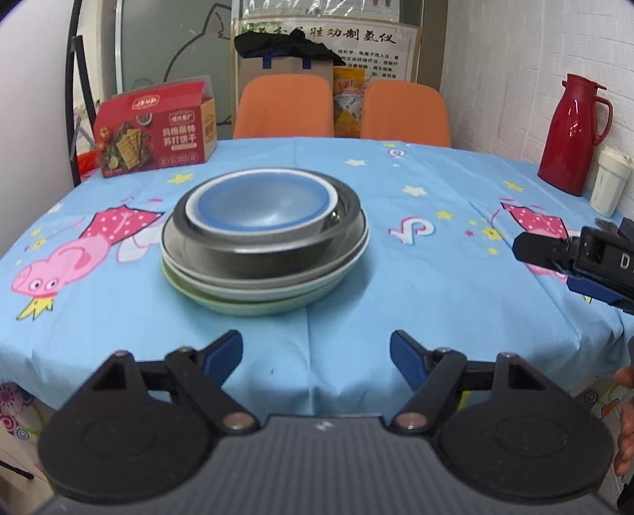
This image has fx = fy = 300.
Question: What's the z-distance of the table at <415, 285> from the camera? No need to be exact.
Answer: 9 in

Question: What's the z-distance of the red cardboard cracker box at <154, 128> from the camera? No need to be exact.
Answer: 16 in

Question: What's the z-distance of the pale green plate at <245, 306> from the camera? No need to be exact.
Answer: 7 in

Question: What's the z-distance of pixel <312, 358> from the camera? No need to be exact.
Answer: 7 in

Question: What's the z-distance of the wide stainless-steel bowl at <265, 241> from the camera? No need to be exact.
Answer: 7 in

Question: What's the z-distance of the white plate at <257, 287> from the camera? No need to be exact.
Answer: 7 in

